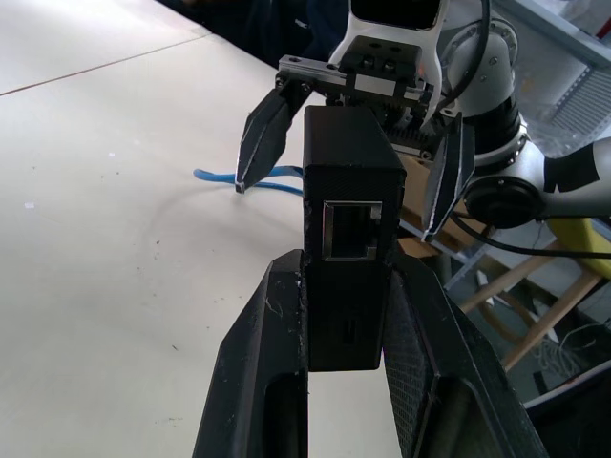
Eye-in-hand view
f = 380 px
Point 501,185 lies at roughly 31.5 cm from the camera.
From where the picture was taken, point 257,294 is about 7.9 cm away.
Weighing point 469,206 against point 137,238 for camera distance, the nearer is point 137,238.
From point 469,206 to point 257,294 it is 31.1 cm.
